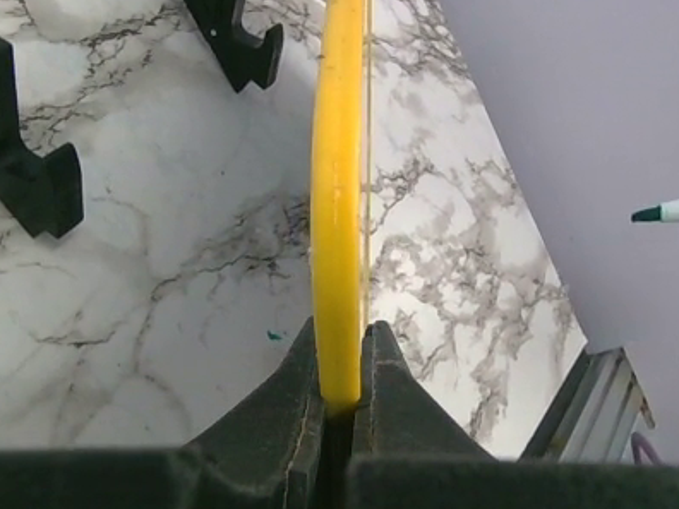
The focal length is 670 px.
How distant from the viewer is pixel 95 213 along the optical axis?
257 mm

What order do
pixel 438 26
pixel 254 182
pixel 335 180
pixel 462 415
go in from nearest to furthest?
pixel 335 180
pixel 254 182
pixel 462 415
pixel 438 26

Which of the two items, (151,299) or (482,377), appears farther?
(482,377)

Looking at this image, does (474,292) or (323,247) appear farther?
(474,292)

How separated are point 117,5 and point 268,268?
0.440 ft

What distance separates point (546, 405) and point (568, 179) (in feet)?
0.782

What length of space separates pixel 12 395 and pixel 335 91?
175 millimetres

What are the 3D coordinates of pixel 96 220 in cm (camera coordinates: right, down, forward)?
(-9.1, -1.3, 25.7)

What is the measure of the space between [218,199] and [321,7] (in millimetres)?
193

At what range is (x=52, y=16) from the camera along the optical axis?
0.272 m

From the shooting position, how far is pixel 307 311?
0.331 m

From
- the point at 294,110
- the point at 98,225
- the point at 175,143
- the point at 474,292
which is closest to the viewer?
the point at 98,225

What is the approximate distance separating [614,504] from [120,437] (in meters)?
0.229

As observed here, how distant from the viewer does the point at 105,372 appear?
239 millimetres

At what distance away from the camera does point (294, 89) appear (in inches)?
15.10

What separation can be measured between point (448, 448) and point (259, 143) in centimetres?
28.4

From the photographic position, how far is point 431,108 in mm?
520

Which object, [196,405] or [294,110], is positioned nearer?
[196,405]

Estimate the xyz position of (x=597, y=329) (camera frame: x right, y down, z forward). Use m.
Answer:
(0.262, 0.077, 0.667)

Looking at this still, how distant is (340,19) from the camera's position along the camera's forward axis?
97mm

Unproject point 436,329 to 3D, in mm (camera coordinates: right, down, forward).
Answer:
(61, 47, 420)

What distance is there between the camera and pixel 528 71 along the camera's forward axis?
0.629 metres

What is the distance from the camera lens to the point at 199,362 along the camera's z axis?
27.2cm
